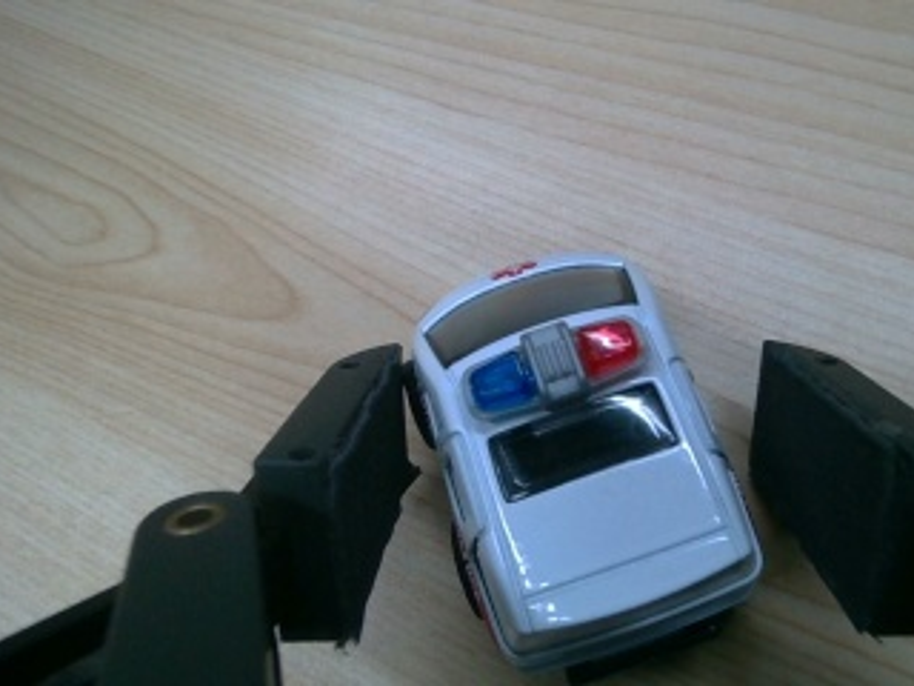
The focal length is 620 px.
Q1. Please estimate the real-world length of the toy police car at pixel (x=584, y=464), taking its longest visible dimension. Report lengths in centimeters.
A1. 5.4 centimeters

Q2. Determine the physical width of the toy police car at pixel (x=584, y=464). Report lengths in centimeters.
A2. 3.3 centimeters

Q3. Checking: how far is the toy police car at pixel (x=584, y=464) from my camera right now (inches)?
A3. 2.9 inches

